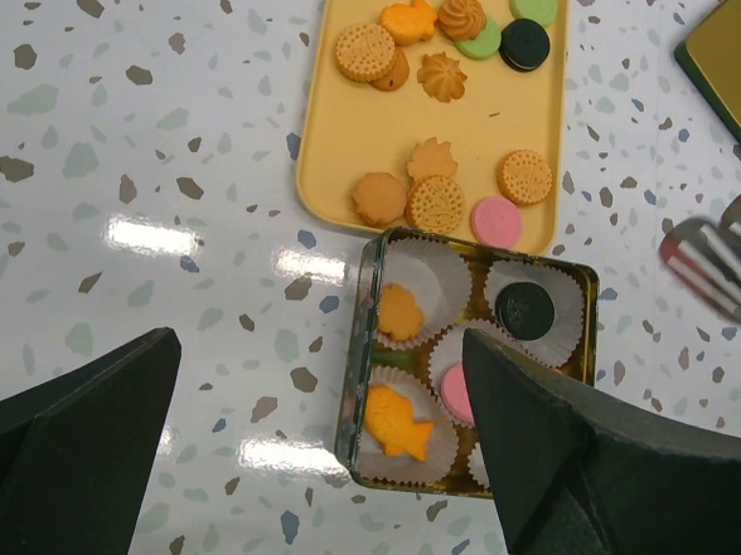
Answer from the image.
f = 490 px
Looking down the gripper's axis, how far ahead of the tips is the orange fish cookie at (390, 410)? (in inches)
2.6 in

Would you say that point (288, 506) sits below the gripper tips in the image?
yes

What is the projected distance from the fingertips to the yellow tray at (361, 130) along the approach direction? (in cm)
25.4 cm

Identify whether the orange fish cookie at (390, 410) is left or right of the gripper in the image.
right

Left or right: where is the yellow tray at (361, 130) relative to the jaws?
right

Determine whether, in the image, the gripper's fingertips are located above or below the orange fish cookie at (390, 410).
above

